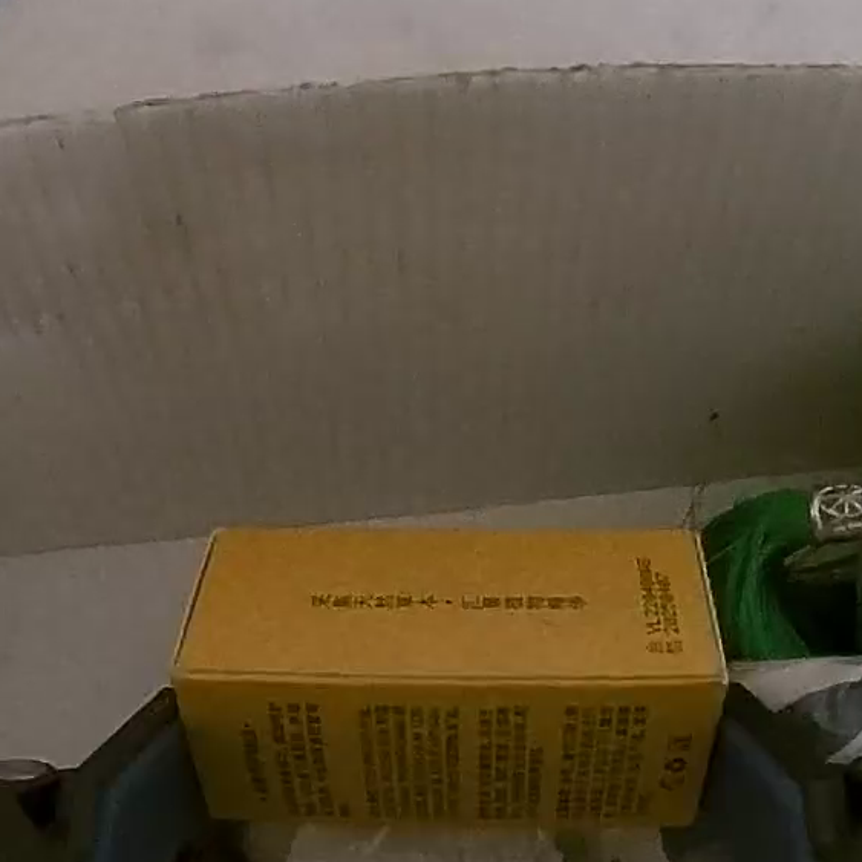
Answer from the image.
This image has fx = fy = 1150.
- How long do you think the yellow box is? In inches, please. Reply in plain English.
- 2.5 inches.
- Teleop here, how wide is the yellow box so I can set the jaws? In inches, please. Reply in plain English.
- The yellow box: about 1.5 inches.
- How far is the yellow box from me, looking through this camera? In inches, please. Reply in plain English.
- Its depth is about 5.1 inches.
